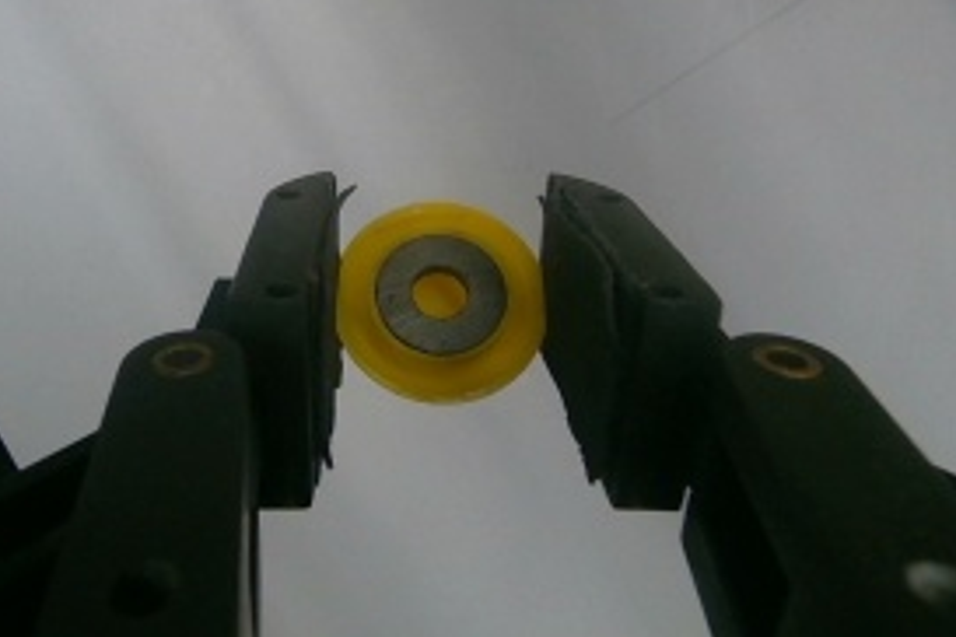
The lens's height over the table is 9.2 in.
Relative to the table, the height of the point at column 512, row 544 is 0.0 in.
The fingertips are 4.7 in off the table.
